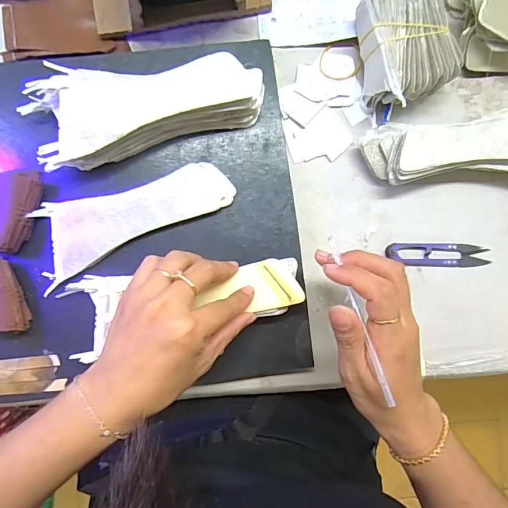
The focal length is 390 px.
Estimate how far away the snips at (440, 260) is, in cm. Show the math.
Edges: (385, 248), (489, 250)
Real size ≈ 10.1 cm
Size in the image = sqrt((489 - 385)^2 + (250 - 248)^2) = 104 px
Distance = focal length * real size / size in the image = 390 * 10.1 / 104 = 37.9 cm
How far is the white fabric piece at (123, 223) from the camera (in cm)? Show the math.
Edges: (45, 292), (234, 197)
Real size ≈ 18.8 cm
Size in the image = sqrt((234 - 45)^2 + (292 - 197)^2) = 212 px
Distance = focal length * real size / size in the image = 390 * 18.8 / 212 = 34.6 cm
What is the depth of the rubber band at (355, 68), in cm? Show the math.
Edges: (318, 61), (361, 61)
Real size ≈ 4.2 cm
Size in the image = 361 - 318 = 43 px
Distance = focal length * real size / size in the image = 390 * 4.2 / 43 = 38.1 cm
